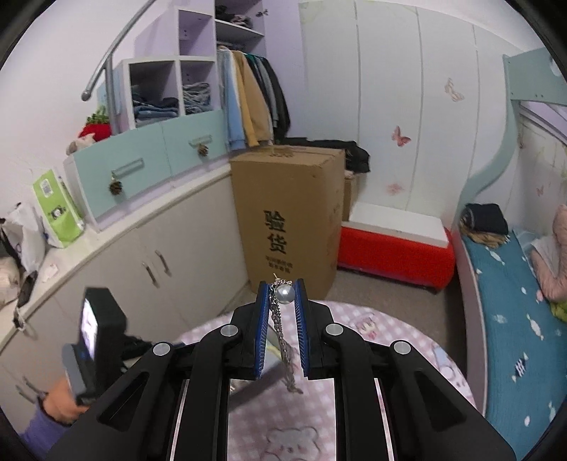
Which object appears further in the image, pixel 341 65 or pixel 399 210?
pixel 399 210

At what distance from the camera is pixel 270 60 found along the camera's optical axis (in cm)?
109.8

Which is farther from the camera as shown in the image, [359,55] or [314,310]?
[359,55]

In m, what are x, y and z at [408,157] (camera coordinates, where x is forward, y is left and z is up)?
(1.154, -0.817, 0.500)

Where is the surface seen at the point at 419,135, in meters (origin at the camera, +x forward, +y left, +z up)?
(1.041, -0.860, 0.616)

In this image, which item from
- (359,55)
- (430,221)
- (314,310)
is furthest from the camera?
(430,221)

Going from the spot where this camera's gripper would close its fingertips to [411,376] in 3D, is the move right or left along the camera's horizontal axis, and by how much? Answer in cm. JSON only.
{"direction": "right", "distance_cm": 3.8}

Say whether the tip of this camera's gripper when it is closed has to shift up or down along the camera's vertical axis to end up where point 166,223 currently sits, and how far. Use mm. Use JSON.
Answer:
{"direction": "up", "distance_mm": 84}

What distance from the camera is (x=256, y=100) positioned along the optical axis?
3.204 ft

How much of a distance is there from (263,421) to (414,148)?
1.474 meters

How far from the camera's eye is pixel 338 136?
130.0 cm

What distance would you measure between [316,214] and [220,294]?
0.659 meters

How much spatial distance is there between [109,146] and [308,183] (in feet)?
2.404

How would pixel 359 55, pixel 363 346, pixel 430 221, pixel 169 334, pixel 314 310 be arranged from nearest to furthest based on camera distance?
1. pixel 363 346
2. pixel 314 310
3. pixel 169 334
4. pixel 359 55
5. pixel 430 221

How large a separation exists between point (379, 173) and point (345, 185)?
376 mm

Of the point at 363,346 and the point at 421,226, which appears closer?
the point at 363,346

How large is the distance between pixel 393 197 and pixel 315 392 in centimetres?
139.7

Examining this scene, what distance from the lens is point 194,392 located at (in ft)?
0.149

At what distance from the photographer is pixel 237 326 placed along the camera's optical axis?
0.078 meters

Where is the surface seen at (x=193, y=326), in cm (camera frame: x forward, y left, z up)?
(95.5, 42.3, -44.4)

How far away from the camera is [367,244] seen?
1.207 meters

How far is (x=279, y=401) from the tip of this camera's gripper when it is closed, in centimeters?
23.0

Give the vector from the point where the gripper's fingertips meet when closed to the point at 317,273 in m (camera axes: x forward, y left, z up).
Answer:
(0.901, -0.179, -0.141)

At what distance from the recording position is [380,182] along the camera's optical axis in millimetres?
1335

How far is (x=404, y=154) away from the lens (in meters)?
1.155

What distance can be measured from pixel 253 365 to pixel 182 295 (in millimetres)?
919

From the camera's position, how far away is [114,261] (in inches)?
21.72
